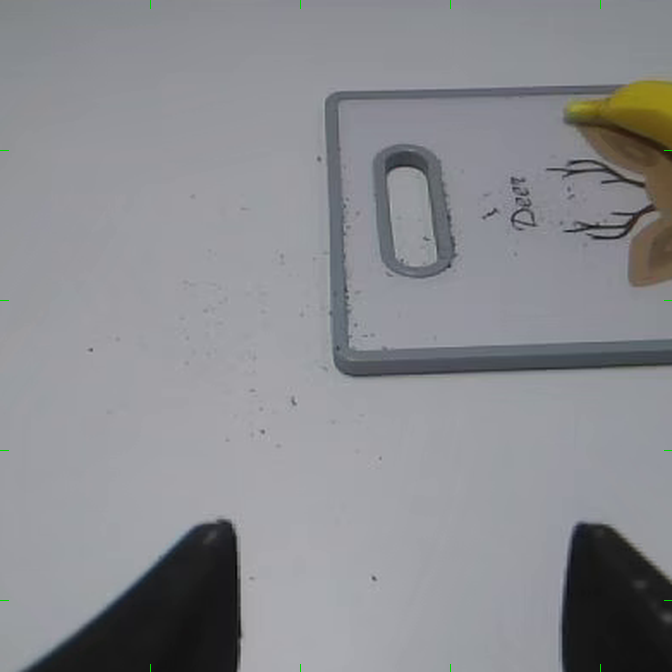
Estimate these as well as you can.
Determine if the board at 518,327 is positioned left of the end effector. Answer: No.
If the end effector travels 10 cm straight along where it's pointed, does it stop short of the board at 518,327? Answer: Yes.
